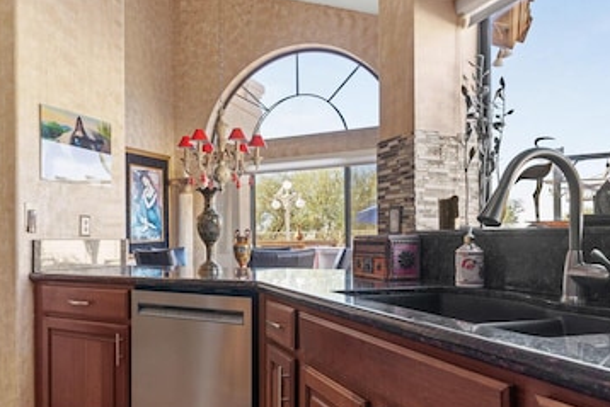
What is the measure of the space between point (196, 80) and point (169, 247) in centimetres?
268

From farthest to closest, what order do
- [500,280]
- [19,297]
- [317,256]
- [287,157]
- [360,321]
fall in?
[287,157] → [317,256] → [19,297] → [500,280] → [360,321]

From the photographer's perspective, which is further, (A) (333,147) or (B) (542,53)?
(A) (333,147)

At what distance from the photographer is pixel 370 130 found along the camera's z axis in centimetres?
755

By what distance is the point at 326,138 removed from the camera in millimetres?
7897

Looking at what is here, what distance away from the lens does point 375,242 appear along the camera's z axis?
7.24ft

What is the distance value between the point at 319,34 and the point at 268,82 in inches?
42.3

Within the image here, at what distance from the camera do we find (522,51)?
2612mm

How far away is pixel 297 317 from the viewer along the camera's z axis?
1.67 metres

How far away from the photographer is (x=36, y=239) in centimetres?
252

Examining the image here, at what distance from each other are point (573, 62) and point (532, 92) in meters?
0.20

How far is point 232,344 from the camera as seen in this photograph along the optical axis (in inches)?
77.6

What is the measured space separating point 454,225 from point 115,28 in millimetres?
2312

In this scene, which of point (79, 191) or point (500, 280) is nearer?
point (500, 280)

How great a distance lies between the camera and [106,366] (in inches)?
88.9

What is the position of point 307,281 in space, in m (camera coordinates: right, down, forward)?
(0.00, 0.31, 2.03)

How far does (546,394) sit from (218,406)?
4.82ft

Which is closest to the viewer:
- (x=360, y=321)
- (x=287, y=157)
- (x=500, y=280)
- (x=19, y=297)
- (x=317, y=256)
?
(x=360, y=321)

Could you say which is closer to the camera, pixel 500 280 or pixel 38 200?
pixel 500 280

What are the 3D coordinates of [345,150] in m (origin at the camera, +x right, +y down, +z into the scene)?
(0.53, -0.73, 7.69)

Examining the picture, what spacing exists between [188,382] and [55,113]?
5.23 ft

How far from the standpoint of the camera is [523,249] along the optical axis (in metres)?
1.76

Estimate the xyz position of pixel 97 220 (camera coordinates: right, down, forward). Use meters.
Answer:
(-1.22, 0.10, 2.96)
